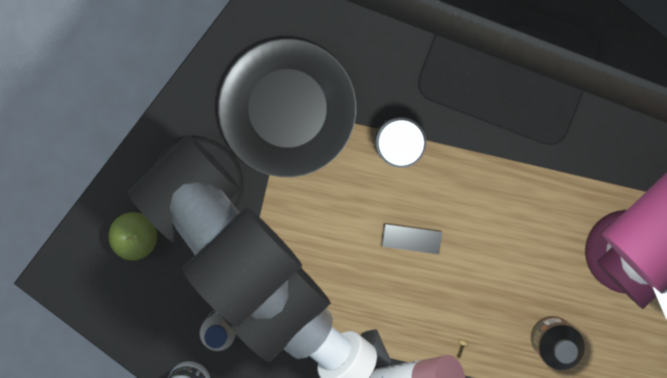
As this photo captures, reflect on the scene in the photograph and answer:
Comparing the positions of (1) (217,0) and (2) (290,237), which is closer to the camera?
(2) (290,237)

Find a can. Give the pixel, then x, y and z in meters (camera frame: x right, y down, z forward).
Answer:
(399, 142), at (0.087, -0.061, 1.972)

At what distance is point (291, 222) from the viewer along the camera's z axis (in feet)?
6.890

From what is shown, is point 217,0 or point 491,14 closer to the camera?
point 491,14

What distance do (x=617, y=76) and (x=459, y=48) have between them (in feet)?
1.615

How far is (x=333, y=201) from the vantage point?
2.098 m

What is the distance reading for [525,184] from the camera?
2.097 m

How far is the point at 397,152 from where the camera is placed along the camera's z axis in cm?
197.3

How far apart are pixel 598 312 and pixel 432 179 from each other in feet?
0.980

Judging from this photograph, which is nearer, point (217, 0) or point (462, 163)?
point (462, 163)

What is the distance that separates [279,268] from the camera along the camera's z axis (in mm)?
1751

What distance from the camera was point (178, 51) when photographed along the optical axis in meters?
2.763

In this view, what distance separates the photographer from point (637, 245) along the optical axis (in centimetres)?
150.6

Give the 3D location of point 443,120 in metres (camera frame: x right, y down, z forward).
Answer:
(0.153, -0.096, 2.094)

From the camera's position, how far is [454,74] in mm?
2080

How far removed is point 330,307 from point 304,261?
0.075 m

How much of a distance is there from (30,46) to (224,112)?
81.3cm

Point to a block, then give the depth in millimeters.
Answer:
(411, 238), 2065 millimeters

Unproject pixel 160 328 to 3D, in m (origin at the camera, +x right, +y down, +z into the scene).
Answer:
(-0.244, 0.196, 2.109)
